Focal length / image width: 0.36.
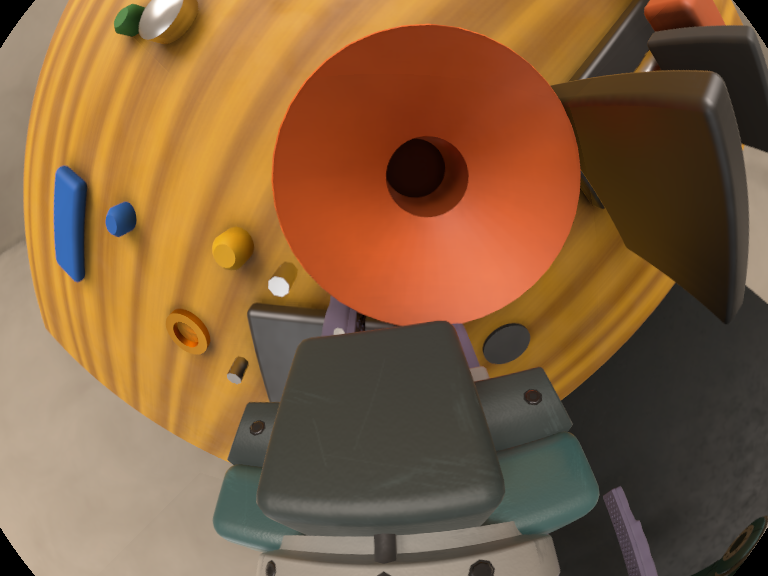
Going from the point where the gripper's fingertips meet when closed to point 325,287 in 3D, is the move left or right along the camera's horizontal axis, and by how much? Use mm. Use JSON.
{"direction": "left", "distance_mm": 21}

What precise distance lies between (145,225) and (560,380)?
46.7 centimetres

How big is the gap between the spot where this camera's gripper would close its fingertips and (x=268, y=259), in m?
0.090

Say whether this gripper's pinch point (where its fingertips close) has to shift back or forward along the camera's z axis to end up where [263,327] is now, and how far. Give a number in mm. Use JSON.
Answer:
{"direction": "forward", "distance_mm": 30}

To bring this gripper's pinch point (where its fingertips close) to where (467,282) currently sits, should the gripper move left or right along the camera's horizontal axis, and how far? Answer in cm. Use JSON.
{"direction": "right", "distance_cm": 2.9}

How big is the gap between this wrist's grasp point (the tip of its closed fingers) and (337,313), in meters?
0.063

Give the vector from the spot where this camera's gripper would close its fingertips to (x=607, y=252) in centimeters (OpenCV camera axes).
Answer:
(20.2, -1.9, 2.0)

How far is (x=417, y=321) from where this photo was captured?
0.321 feet

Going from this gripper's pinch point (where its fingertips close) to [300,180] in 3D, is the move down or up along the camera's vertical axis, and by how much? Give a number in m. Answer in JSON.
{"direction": "up", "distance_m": 0.019}

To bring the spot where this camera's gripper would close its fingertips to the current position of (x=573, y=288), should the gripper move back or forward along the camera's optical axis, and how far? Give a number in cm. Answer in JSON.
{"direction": "forward", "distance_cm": 3.9}

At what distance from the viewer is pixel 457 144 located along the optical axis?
0.288ft

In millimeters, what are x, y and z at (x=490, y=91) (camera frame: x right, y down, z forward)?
(33, -62, 65)

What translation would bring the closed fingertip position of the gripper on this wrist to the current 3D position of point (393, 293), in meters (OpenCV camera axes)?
(0.002, 0.016, -0.070)

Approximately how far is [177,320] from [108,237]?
0.388 ft

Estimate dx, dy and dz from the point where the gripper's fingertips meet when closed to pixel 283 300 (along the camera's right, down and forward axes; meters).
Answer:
(-0.082, 0.024, 0.039)

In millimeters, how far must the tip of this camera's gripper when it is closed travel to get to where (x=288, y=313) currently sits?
86

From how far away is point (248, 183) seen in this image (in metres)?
0.160

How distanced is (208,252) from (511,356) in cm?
28.5

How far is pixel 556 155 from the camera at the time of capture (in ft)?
0.231

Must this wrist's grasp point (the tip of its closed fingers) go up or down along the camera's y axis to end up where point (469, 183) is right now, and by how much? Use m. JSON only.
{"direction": "up", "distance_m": 0.026}
